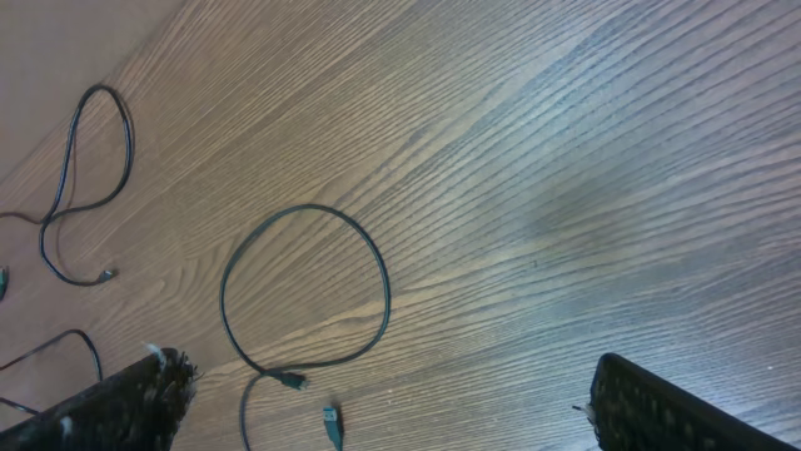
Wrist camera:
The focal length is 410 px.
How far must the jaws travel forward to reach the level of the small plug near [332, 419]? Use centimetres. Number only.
21.2
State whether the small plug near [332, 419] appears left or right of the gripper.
left
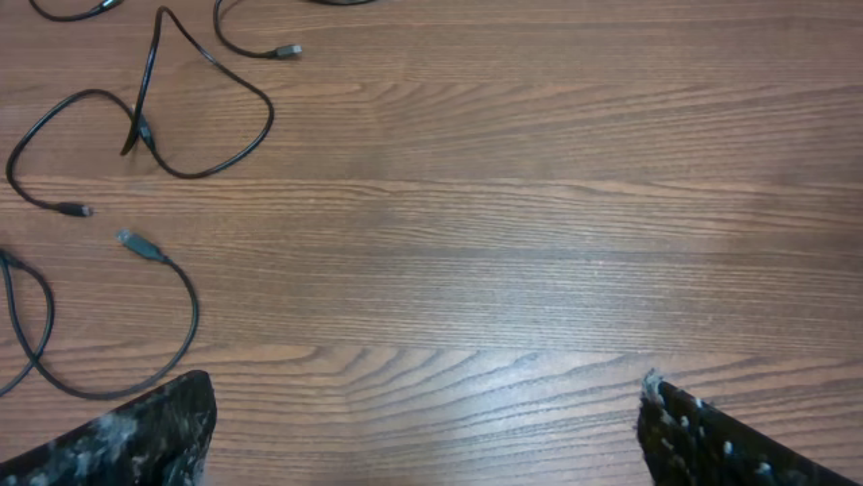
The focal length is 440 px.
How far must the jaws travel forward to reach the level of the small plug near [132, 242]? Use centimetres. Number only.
28.9
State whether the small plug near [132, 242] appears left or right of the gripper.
left
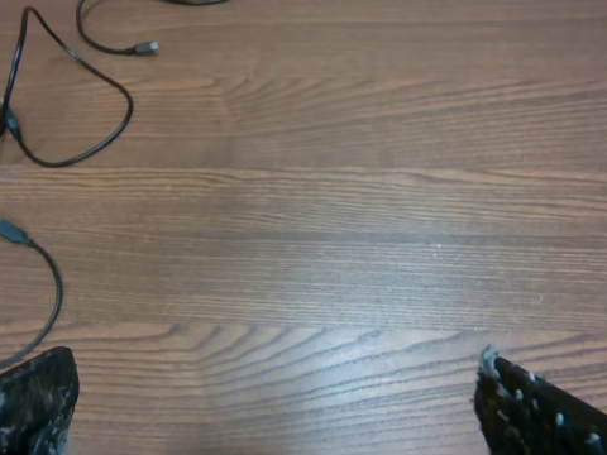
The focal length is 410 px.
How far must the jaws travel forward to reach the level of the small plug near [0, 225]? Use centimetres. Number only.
28.9
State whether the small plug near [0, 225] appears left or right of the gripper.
left
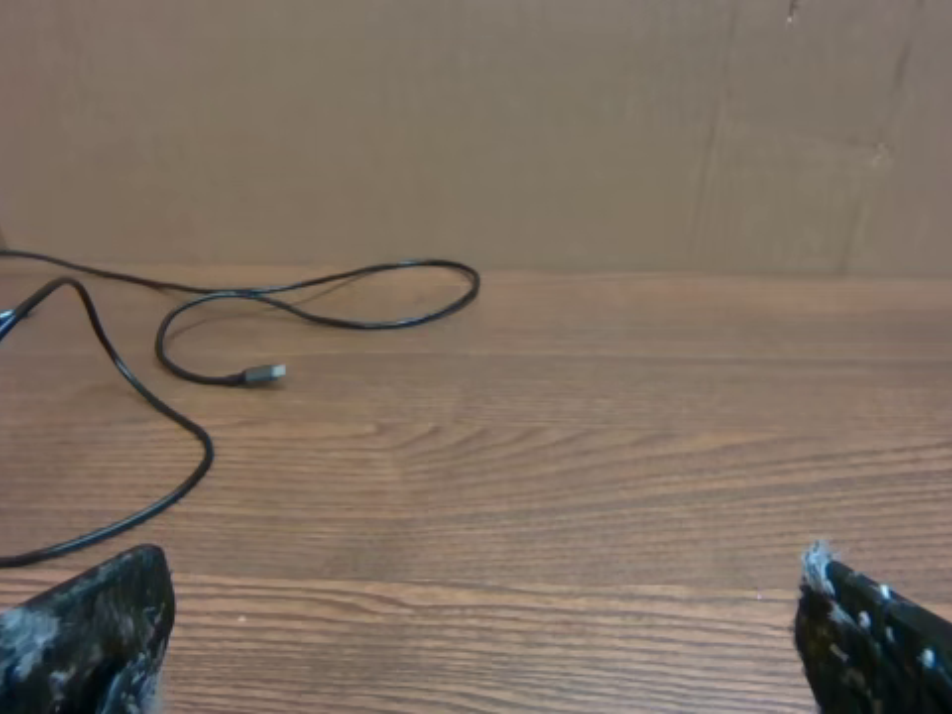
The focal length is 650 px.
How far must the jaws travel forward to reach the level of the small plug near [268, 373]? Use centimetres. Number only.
31.3
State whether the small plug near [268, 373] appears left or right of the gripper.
left
